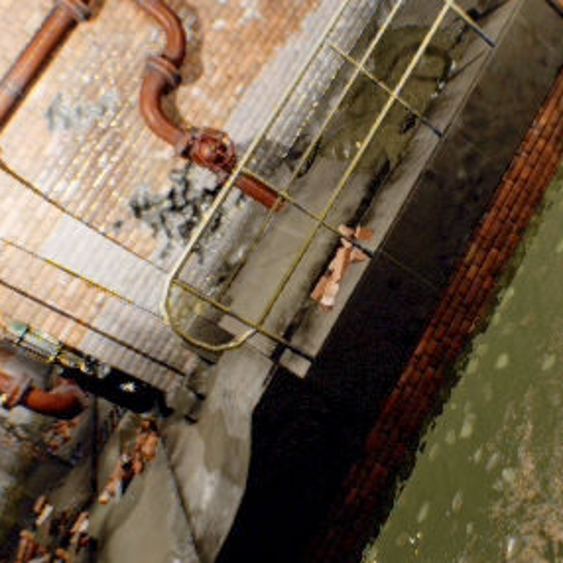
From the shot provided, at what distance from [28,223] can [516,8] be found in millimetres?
5008

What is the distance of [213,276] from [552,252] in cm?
360

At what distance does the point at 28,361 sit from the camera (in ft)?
80.8

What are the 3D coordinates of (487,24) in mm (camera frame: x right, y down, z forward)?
(2045, -2524, 5929)

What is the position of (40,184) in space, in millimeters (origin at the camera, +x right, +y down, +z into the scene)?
(-2299, -966, 6756)

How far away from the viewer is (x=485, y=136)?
5420 millimetres

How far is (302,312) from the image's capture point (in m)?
5.98

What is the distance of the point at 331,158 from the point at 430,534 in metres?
4.02

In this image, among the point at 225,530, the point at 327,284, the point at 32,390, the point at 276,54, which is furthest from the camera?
the point at 276,54

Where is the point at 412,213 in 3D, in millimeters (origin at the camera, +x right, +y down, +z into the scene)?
(1153, -583, 5280)

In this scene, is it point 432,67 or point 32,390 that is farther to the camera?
point 32,390

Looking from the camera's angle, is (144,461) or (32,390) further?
(144,461)

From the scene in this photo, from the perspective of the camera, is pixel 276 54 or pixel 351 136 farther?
pixel 276 54

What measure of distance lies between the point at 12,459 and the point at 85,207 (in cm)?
989

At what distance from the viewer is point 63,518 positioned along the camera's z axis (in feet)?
35.7

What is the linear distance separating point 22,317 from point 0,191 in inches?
50.0

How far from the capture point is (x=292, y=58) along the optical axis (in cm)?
730

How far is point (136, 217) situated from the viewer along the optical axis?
7.00m

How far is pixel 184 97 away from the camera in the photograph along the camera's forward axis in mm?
7038

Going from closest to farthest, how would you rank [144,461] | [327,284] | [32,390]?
[327,284], [32,390], [144,461]

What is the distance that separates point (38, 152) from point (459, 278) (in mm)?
4319

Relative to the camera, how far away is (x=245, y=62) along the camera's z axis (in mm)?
7177

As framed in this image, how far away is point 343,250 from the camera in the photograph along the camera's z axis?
5.73 meters
